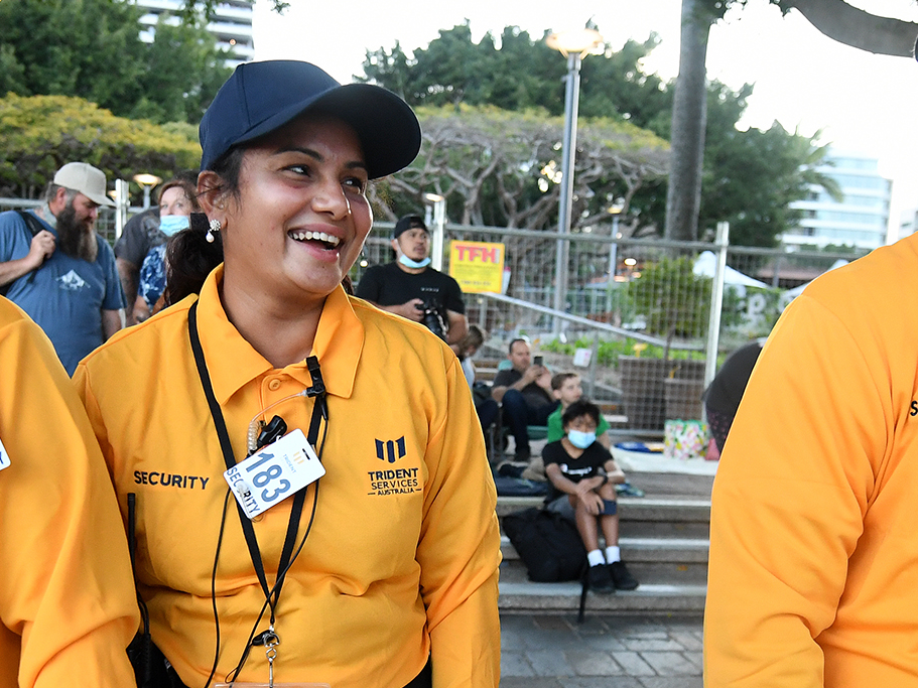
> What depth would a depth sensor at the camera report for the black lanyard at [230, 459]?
1.25 meters.
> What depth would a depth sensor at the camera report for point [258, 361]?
1.27 meters.
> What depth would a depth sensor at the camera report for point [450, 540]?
1.35 meters.
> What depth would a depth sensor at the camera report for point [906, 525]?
1.01 meters.
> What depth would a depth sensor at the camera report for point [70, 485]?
1.03 meters.
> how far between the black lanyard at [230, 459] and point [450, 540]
0.26 meters.
